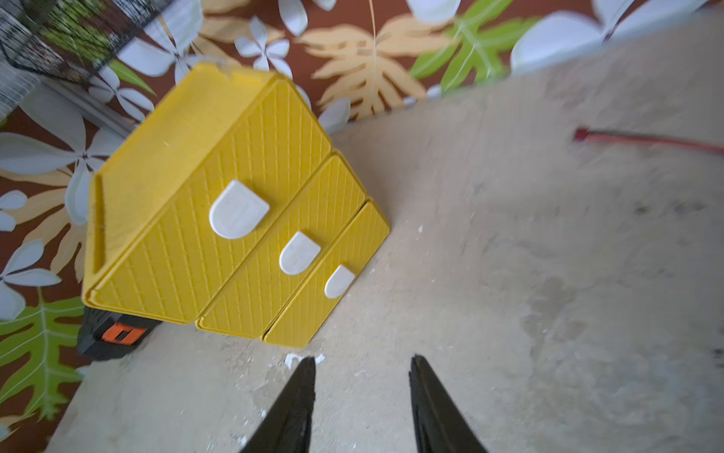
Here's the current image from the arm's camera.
How far away along the pointing direction is the drawer seen at (x=358, y=242) from the gripper fingertips? I'd say 0.201 m.
how much do we shift the wrist sideways to center the fingers on the drawer seen at (x=358, y=242) Should be 0.005 m to the left.
